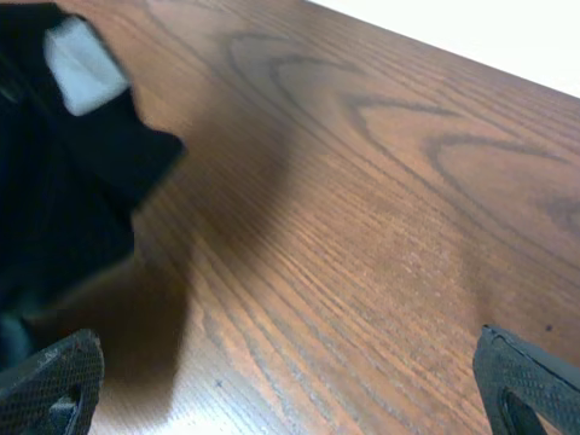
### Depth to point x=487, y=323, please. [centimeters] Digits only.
27.0

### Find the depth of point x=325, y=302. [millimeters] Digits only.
304

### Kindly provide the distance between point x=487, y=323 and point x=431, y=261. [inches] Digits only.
2.2

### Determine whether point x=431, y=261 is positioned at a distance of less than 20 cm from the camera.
no

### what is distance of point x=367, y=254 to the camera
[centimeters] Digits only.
31.3

